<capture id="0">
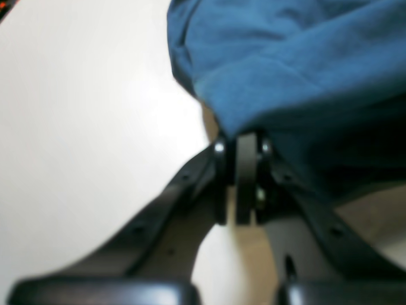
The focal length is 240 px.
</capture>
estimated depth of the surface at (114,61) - 27.3 cm
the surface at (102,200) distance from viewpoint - 19.6 cm
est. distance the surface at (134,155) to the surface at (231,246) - 11.1 cm
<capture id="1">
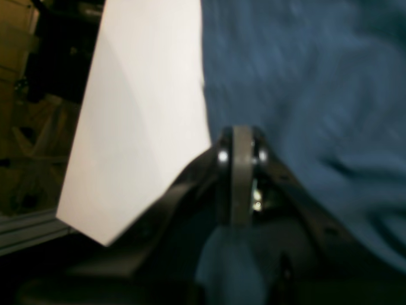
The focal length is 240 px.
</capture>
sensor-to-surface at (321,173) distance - 14.4 cm
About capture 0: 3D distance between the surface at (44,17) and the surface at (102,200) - 30.2 cm
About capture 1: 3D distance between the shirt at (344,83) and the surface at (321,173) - 6.3 cm
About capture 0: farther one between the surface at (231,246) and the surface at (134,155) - the surface at (134,155)
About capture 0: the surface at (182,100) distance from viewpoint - 22.4 cm
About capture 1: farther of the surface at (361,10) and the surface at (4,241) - the surface at (4,241)
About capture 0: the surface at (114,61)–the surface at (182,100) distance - 10.5 cm
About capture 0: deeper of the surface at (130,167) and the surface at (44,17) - the surface at (44,17)
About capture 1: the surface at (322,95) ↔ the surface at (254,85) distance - 5.0 cm
